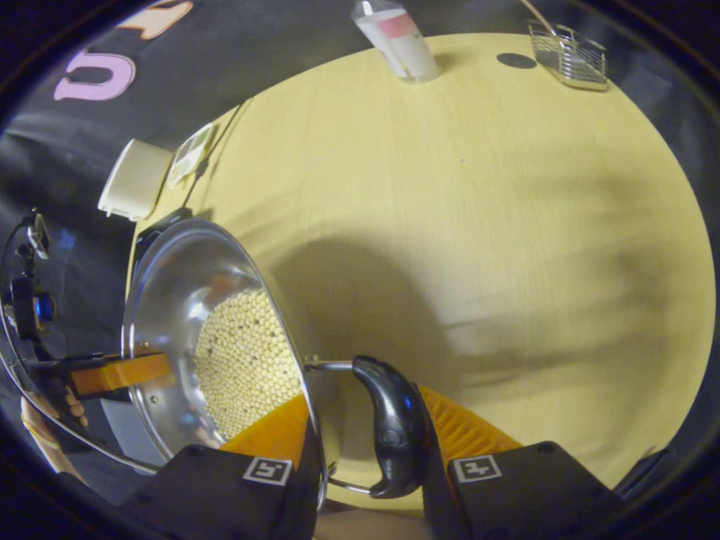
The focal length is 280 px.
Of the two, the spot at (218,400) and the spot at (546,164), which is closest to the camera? the spot at (546,164)
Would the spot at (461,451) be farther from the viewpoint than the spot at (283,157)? nope
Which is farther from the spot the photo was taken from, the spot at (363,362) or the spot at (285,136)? the spot at (285,136)
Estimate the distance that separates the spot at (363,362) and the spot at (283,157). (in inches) about 13.5 in
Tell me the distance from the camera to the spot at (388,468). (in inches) about 3.2 in
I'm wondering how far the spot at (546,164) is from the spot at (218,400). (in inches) about 16.7 in
